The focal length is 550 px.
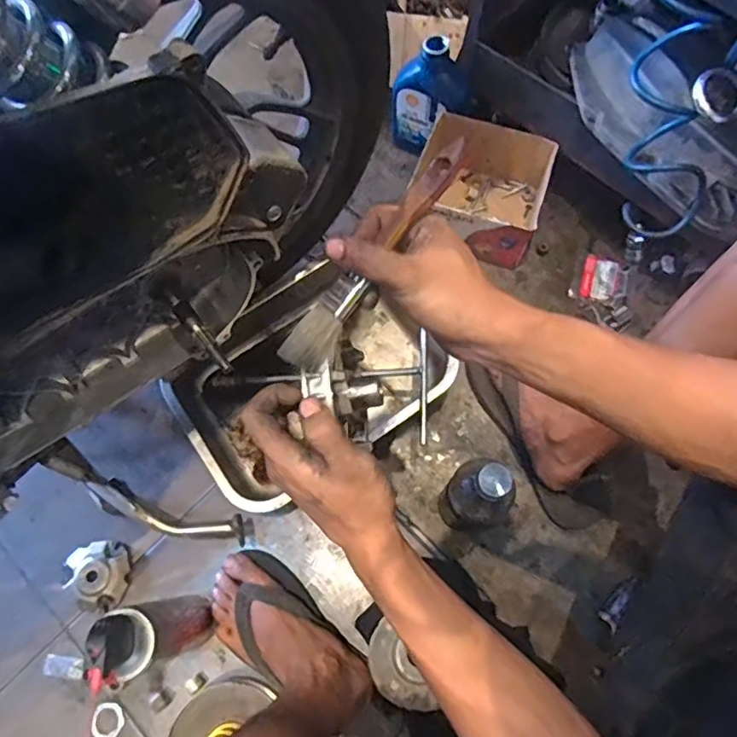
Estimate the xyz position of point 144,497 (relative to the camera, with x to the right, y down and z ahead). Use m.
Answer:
(-0.318, 0.184, 0.785)

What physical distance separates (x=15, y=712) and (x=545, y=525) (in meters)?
0.731

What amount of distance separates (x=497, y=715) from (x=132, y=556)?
58.3 centimetres

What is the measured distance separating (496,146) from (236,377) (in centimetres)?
55.5

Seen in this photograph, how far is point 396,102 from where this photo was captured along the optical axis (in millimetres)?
916

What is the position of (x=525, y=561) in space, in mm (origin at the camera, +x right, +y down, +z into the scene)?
(206, 255, 728)

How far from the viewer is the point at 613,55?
0.750 metres

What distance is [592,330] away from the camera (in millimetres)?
360

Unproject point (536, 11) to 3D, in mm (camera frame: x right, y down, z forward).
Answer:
(273, -578, 893)

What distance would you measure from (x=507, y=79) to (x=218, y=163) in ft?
1.958

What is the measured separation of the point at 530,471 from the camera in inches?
30.16

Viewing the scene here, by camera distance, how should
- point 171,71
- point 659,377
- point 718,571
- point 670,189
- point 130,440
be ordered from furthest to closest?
point 130,440 → point 670,189 → point 718,571 → point 659,377 → point 171,71

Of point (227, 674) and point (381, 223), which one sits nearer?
point (381, 223)

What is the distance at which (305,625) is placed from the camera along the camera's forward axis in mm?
653

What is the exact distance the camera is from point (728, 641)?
40.9cm

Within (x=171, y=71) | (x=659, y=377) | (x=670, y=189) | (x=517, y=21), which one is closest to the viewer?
(x=171, y=71)

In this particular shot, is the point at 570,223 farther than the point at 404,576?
Yes

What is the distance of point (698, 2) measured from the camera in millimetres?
582

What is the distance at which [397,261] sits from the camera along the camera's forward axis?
0.360m

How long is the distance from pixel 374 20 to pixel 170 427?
1.963 feet

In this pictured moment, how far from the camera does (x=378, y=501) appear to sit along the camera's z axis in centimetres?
36.5

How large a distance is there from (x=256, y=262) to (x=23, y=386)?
0.264m

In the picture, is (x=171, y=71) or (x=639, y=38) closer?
(x=171, y=71)
